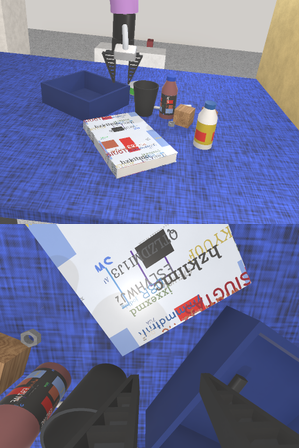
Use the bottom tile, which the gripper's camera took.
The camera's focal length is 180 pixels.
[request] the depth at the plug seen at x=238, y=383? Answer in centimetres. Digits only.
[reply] 24.7
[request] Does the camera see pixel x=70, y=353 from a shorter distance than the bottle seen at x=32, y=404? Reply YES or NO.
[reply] NO
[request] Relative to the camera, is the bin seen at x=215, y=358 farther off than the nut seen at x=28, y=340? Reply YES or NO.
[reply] NO
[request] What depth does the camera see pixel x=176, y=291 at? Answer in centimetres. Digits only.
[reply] 19.3
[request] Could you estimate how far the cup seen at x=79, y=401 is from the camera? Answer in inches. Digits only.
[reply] 6.5
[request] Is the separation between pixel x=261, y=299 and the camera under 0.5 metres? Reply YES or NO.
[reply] YES
